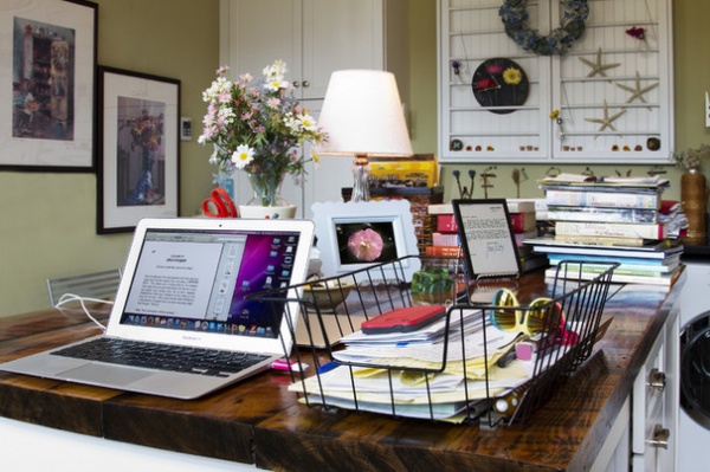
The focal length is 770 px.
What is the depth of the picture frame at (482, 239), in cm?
202.3
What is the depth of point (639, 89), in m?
4.336
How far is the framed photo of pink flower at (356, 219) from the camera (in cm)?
191.7
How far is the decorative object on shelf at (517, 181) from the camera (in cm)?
476.2
